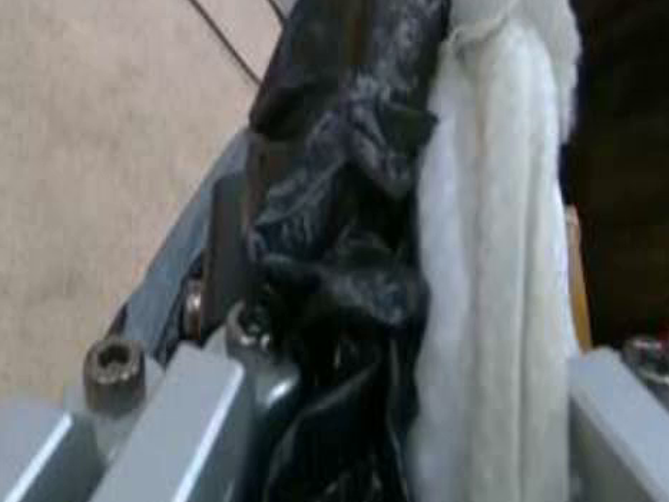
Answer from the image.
Input: dist the point at (143, 29) to the point at (6, 257) (centimetres)?
Output: Roughly 40.4 cm
Input: For my depth test, please say which of the point at (6, 257) and the point at (232, 78) is the farther object.
Output: The point at (232, 78)
Input: How far off is the point at (649, 168) from whoever took this picture (centimetres)?
Output: Roughly 22.6 cm
Input: What's the additional depth of the point at (232, 52) compared with the point at (56, 296) (centimetres)?
Output: Roughly 42.2 cm
Input: What's the distance to the point at (191, 102) from the camera position (centimetres)?
Output: Roughly 95.8 cm
Input: Tell me how far it is between the point at (232, 78) and the point at (56, 296). Answer in centimetres.
Output: Roughly 46.7 cm
Input: How far does the point at (143, 29) lie from the point of view of this shot (centimetres)?
Output: Roughly 96.7 cm
